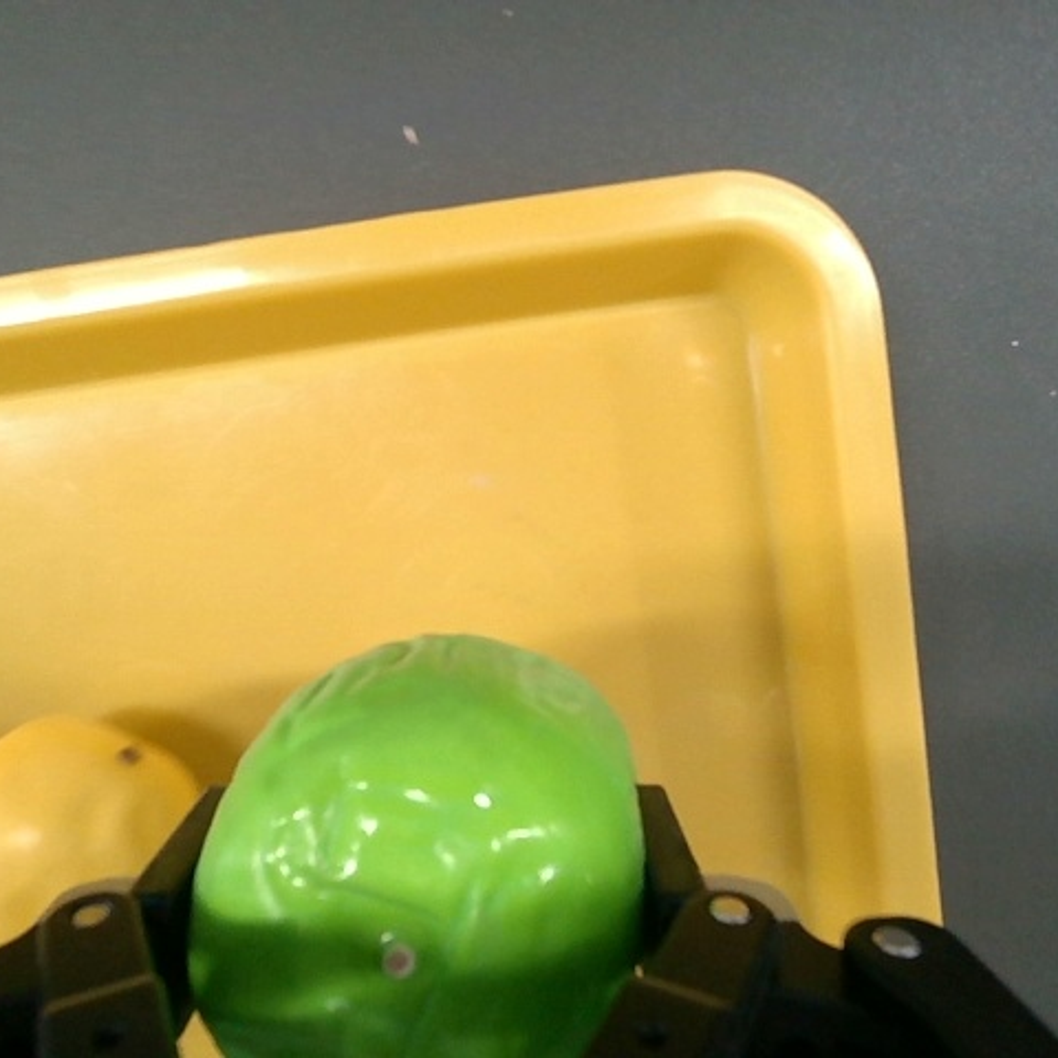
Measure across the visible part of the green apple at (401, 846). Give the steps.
Actual size ≈ 6.5 cm
Edges: (203, 846), (644, 846)
Apparent size = 644 - 203 = 441 px
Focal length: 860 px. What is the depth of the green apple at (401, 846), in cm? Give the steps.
Distance = focal length × actual size / apparent size = 860 × 6.5 / 441 = 12.7 cm
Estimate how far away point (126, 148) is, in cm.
22.3
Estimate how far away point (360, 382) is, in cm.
22.8
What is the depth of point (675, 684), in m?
0.23
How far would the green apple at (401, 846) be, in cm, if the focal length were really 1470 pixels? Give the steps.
Distance = focal length × actual size / apparent size = 1470 × 6.5 / 441 = 21.7 cm
